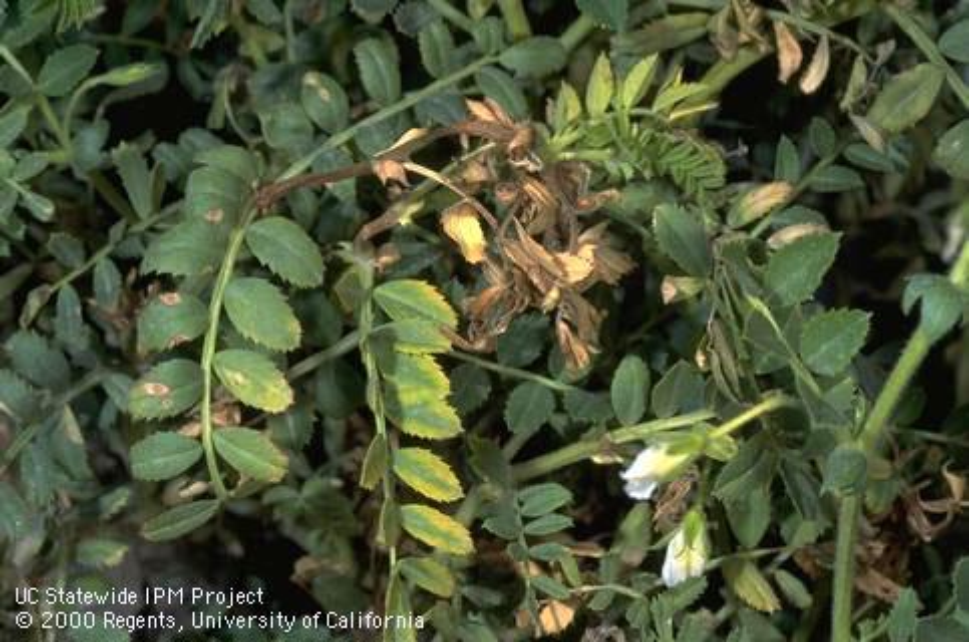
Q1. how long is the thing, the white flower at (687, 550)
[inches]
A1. 0.5 in

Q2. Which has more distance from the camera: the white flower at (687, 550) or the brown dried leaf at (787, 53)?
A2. the brown dried leaf

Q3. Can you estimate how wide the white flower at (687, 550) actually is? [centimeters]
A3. 0.6 cm

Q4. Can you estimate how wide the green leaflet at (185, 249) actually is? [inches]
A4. 0.3 in

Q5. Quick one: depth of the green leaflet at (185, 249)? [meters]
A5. 0.401 m

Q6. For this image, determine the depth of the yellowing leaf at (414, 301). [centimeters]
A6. 40.4 cm

